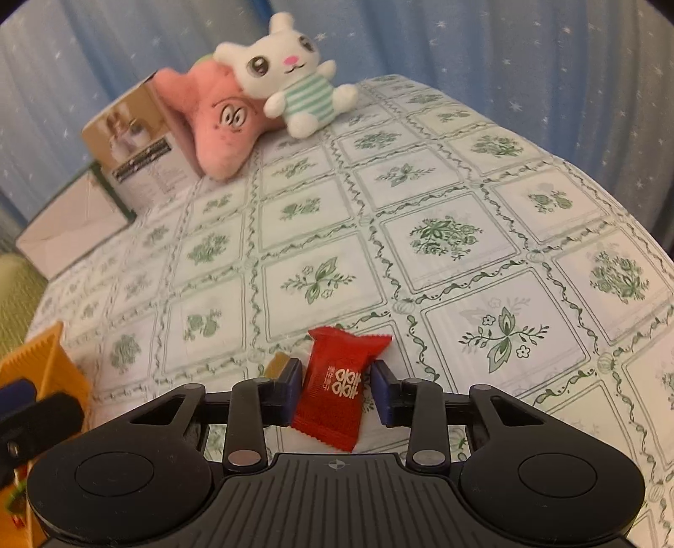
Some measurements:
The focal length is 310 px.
(1) Could you tell me how far apart the red snack packet near (x=335, y=382) and the spot at (x=451, y=408) really are in inches? Number only.
Solution: 2.5
(2) Is the red snack packet near (x=335, y=382) more in the foreground than the spot at (x=451, y=408)?
Solution: no
(3) is the spot at (x=482, y=154) behind the spot at (x=330, y=137) depth-wise
Solution: no
(4) Tell me the distance from the viewpoint to the spot at (x=275, y=395). [inches] Number only.
Solution: 3.9
(5) please estimate depth for the spot at (x=461, y=497)
[inches] Number only.
Solution: 1.8
(6) Camera distance of the spot at (x=270, y=55) in inches? Number only.
Solution: 12.1
(7) Estimate the distance between the camera and the spot at (x=108, y=283). [inches] Number only.
Solution: 13.4
